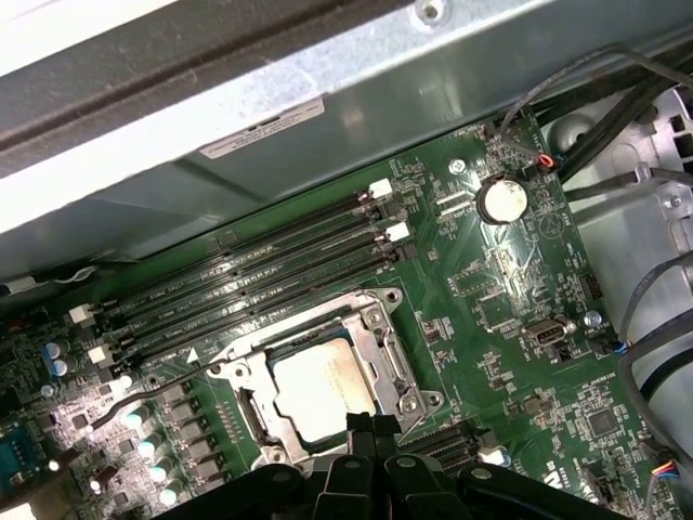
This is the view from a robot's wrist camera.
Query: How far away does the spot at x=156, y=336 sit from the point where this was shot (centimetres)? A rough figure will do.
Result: 21 cm
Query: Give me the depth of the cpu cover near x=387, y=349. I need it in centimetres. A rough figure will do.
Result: 20 cm
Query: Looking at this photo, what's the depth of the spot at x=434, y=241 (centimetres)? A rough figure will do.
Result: 21 cm
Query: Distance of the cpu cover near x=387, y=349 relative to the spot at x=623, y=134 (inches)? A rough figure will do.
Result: 7 in
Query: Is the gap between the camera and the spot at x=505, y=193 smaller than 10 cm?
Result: no
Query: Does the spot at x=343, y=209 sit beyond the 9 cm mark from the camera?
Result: yes
